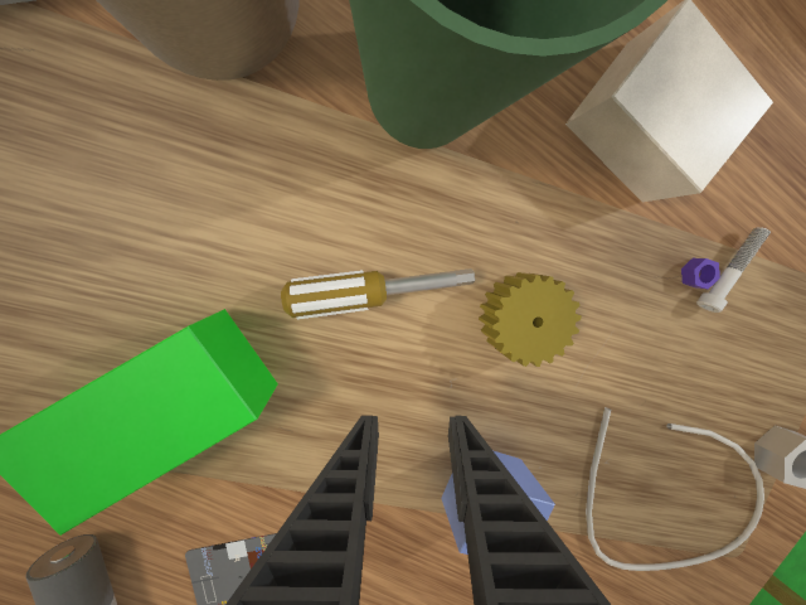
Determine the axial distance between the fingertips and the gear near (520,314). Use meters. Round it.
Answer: 0.05
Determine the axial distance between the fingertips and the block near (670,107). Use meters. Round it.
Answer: 0.09
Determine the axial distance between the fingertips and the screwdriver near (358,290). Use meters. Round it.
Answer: 0.05
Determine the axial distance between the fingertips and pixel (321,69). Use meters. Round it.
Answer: 0.11
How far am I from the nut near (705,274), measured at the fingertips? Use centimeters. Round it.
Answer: 20
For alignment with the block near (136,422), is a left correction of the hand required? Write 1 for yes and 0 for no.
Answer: 1
